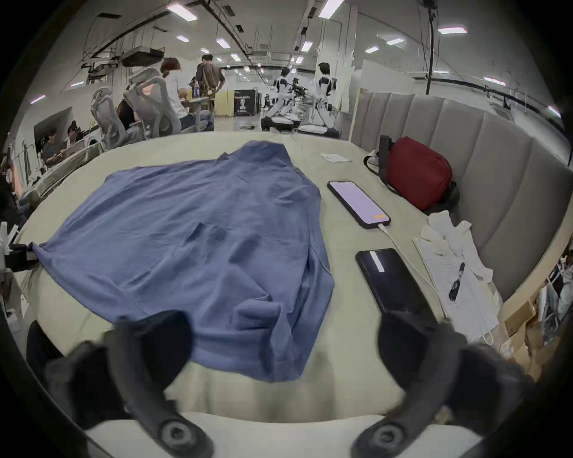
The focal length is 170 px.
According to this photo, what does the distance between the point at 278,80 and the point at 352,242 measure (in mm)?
3820

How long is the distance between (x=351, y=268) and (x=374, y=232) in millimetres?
105

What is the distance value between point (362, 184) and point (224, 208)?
0.361m

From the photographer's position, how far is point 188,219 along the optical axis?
0.788ft

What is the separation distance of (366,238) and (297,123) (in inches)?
158.04

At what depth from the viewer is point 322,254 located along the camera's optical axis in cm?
21.6

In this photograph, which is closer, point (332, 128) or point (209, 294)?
point (209, 294)

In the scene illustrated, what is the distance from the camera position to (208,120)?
135.4 cm

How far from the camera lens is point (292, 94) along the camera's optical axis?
2.722 meters

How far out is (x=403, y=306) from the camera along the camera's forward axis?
0.528 ft

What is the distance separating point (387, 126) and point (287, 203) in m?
0.660

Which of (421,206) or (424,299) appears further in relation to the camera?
(421,206)

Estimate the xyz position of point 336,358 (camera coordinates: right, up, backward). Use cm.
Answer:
(4.6, -12.1, -12.5)

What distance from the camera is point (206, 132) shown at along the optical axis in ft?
2.753

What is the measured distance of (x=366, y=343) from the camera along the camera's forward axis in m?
0.136

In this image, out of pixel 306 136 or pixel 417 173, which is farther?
pixel 306 136

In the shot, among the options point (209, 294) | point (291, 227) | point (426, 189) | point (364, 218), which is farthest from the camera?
point (426, 189)

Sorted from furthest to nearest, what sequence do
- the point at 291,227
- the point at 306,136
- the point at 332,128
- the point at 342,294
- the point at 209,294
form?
1. the point at 332,128
2. the point at 306,136
3. the point at 291,227
4. the point at 342,294
5. the point at 209,294

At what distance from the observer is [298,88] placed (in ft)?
6.900

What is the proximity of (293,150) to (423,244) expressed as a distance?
532 mm

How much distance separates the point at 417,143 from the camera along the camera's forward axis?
353 millimetres

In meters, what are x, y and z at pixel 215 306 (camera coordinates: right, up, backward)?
(-0.067, -0.073, -0.142)

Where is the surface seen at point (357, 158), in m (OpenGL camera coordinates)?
(0.294, 0.296, -0.630)
